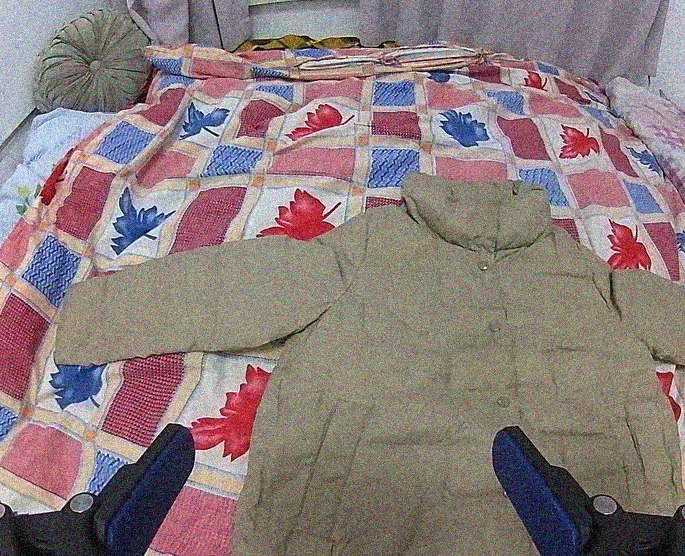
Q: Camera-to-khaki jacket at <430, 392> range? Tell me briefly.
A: 36.7 centimeters or so.
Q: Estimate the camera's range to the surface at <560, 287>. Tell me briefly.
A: It's roughly 45.1 centimeters from the lens.
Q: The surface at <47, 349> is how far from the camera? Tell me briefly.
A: 41.0 centimeters, roughly.
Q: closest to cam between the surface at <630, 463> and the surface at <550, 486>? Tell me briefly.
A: The surface at <550, 486> is closer to the camera.
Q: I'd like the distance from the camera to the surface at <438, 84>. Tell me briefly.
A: About 75.1 centimeters from the camera.
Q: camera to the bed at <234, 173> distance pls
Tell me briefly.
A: About 58.8 centimeters.
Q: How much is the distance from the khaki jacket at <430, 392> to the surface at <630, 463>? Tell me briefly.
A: Roughly 29.1 centimeters.
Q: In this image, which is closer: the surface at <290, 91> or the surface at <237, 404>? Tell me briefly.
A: The surface at <237, 404>.
